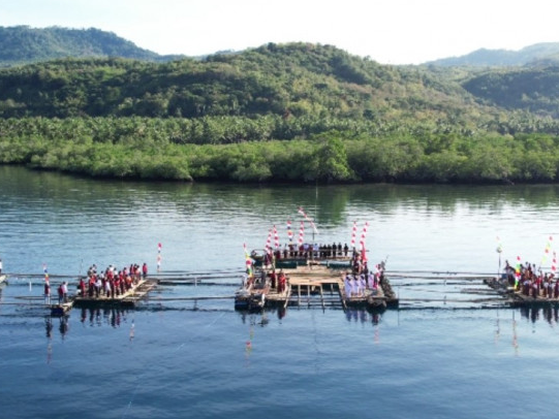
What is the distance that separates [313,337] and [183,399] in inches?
393

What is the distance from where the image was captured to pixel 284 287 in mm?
47091

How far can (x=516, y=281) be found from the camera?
46922 mm

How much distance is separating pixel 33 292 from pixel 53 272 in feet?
12.2

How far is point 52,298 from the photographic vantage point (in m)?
46.5

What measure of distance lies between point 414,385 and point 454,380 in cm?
205

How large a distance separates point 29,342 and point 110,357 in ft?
17.3

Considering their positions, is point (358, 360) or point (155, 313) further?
point (155, 313)

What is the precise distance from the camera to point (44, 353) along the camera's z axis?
37247mm

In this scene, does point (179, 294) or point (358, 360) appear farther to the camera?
point (179, 294)

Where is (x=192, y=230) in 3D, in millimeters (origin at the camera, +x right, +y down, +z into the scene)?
(-8235, 2014, 71201)

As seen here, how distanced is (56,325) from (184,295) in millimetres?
9049

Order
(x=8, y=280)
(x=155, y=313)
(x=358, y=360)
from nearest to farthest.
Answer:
(x=358, y=360), (x=155, y=313), (x=8, y=280)

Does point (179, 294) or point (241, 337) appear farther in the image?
point (179, 294)

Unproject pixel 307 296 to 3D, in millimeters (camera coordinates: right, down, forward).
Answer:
(1744, 5454, 46724)

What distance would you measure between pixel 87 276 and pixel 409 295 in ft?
70.8

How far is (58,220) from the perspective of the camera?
7542cm

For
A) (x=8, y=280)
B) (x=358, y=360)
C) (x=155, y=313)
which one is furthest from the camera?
(x=8, y=280)

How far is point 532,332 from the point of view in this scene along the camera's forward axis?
4115 centimetres

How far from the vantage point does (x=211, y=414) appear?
3040 cm

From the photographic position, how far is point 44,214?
3116 inches

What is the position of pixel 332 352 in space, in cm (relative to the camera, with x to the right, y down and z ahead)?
(264, 717, 3746)

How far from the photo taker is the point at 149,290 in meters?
48.4
